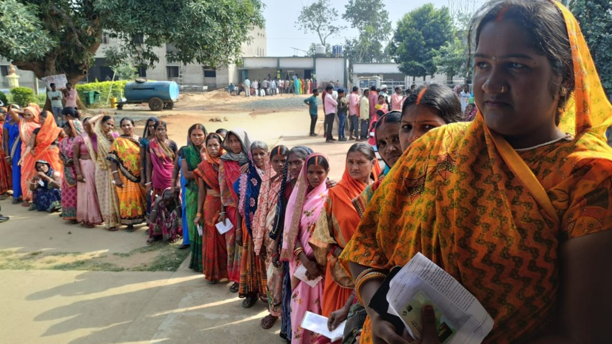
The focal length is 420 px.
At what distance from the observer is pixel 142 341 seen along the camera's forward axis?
11.9 ft

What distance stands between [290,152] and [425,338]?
244cm

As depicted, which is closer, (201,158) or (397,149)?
(397,149)

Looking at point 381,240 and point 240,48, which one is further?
point 240,48

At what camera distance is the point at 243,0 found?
1559cm

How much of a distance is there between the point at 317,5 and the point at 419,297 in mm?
62547

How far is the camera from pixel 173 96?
80.4 feet

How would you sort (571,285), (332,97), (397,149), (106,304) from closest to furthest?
(571,285)
(397,149)
(106,304)
(332,97)

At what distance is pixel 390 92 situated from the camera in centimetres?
3106

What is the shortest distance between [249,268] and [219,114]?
19312 mm

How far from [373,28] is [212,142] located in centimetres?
5721

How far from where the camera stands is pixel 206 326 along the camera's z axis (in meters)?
3.85

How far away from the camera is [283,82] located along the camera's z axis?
39344mm

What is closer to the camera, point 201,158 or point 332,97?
point 201,158

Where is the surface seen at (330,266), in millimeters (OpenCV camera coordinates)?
(156, 612, 2701)

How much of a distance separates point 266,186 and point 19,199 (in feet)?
23.8

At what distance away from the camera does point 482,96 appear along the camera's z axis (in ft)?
3.62

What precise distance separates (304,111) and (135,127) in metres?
9.65

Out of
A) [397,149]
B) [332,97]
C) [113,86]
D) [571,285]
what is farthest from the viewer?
[113,86]

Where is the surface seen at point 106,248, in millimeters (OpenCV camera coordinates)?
(-2848, 1092, 5969)

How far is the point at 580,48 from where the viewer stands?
1042mm

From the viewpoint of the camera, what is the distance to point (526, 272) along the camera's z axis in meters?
0.99

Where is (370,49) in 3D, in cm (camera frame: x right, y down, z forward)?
(892, -1706, 5794)
